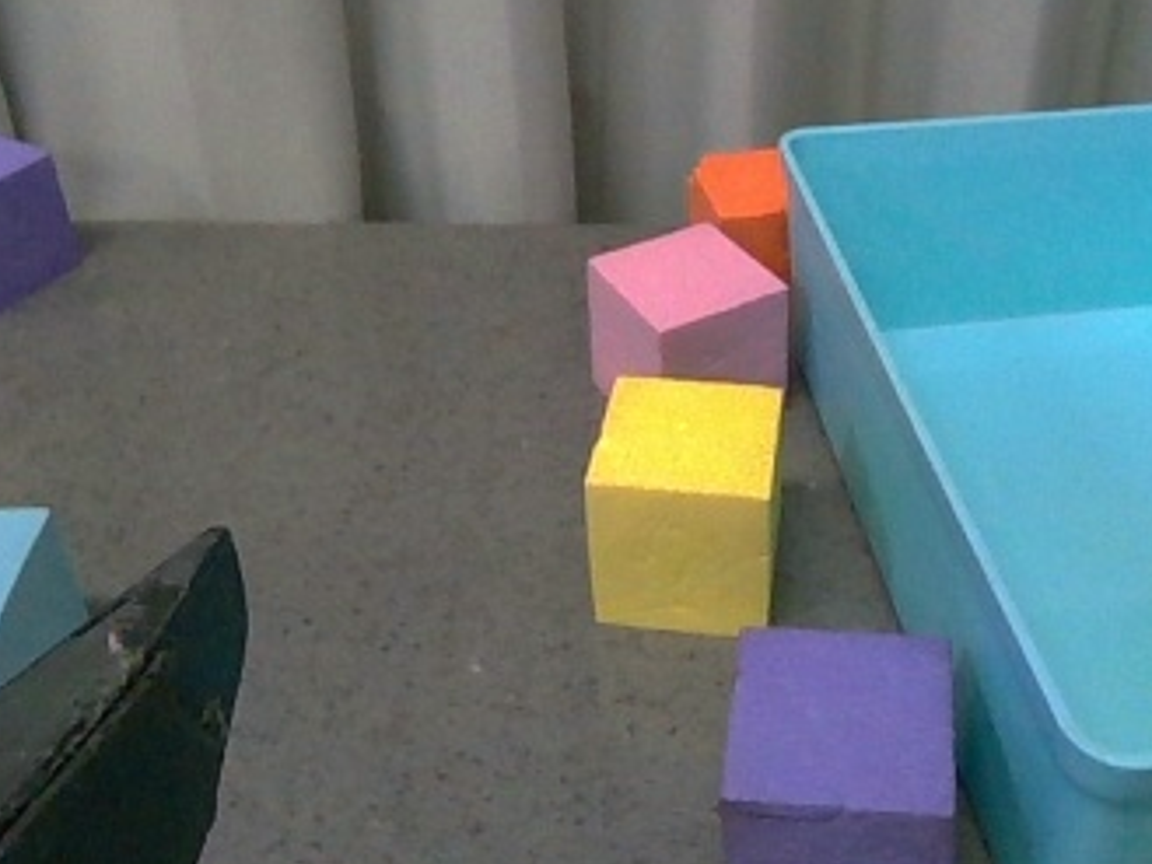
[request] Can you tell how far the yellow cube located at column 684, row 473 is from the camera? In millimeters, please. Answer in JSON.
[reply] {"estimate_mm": 427}
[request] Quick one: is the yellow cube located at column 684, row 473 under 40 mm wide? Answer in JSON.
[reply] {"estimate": false}
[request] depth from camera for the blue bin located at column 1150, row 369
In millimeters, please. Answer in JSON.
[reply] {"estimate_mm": 582}
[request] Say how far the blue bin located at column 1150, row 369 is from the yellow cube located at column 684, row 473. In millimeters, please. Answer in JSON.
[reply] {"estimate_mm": 251}
